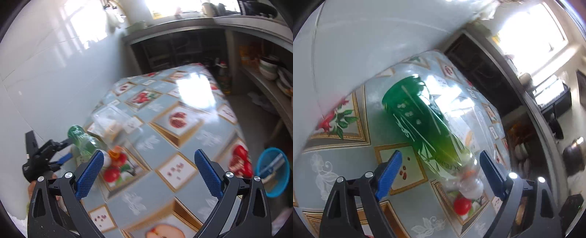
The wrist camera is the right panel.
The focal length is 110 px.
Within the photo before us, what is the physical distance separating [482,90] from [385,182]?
154.5 centimetres

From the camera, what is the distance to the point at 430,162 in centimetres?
14.2

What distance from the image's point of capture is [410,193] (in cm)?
13.2

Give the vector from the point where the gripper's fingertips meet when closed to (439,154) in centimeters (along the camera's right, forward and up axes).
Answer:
(0.0, 0.4, -0.4)

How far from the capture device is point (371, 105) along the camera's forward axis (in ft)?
0.50

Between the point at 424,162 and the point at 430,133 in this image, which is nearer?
the point at 430,133

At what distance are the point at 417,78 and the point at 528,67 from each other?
189.1 cm

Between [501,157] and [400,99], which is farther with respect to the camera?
[501,157]

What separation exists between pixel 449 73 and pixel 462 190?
1.443 feet

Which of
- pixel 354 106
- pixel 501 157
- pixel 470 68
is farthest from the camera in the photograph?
pixel 470 68

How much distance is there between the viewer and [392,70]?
22.5cm

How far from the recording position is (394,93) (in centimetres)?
12.5

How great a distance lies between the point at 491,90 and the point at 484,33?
2.537 feet

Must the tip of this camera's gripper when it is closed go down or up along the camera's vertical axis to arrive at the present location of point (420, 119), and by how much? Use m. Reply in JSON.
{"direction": "up", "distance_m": 0.040}

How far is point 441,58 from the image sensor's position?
1.600ft

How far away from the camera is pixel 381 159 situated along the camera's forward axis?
0.424ft

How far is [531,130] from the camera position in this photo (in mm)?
997

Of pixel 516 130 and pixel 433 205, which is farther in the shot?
pixel 516 130

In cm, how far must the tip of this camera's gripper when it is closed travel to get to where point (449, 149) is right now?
1.4

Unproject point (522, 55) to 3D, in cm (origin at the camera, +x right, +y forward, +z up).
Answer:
(121.8, 107.9, 98.8)

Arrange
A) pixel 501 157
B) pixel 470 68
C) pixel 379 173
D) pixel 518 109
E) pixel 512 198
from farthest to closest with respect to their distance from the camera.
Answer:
pixel 470 68
pixel 518 109
pixel 501 157
pixel 379 173
pixel 512 198

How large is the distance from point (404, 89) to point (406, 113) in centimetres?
2.9

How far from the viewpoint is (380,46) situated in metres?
0.14

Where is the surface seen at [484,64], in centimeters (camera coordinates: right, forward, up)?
(54.8, 116.3, 71.5)

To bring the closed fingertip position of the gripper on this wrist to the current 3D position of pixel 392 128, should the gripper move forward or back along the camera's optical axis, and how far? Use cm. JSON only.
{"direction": "forward", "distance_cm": 3.2}

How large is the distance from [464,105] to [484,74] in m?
1.15

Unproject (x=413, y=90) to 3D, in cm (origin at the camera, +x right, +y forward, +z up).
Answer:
(-3.2, 13.0, 4.0)
